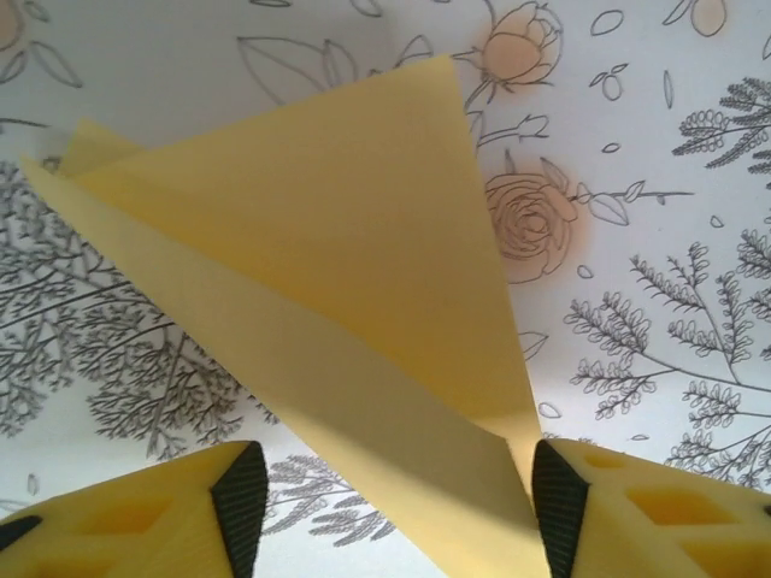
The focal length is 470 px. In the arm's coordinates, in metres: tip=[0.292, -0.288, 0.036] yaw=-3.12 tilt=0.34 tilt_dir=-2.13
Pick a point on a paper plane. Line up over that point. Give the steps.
Paper plane: at (349, 277)
Spot straight below the gripper: (382, 419)
Gap right in the image ~ -0.006 m
Gap up in the image ~ 0.035 m
Image right, in the arm's axes = (cos(yaw), sin(yaw)) = (cos(-3.12), sin(-3.12)) = (-1.000, -0.022)
Image up, in the arm's axes = (-sin(yaw), cos(yaw)) = (0.022, -1.000)
Move = gap right * image right + gap up * image up = -0.006 * (-1.000, -0.022) + 0.035 * (0.022, -1.000) = (0.007, -0.035) m
New position = tip + move = (0.292, -0.288) + (0.007, -0.035) = (0.299, -0.323) m
Length of the move = sqrt(0.007**2 + (-0.035)**2) = 0.036 m
Lined up before the move (within 0.02 m)? 0.036 >= 0.02, so no
